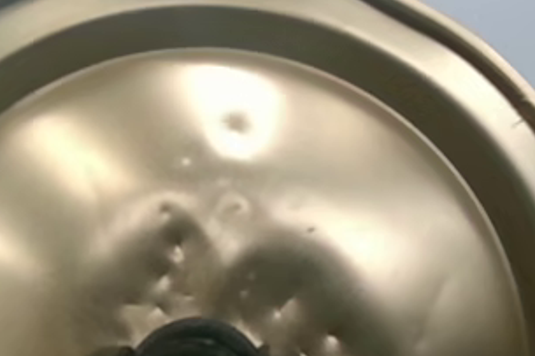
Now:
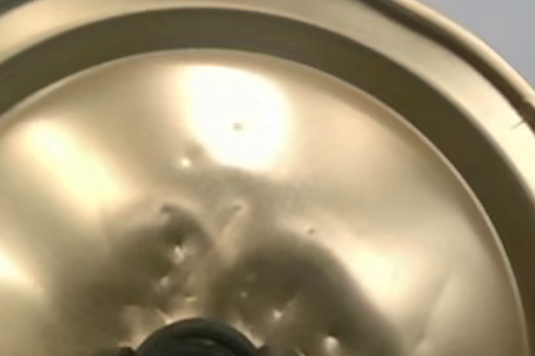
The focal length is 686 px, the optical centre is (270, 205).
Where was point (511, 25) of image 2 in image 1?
out of view
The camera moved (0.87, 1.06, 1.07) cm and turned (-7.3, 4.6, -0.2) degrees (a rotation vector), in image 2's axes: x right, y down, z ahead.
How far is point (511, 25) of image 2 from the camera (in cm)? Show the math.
In image 1: out of view, so can't triangulate
Depth ≈ 42.9 cm
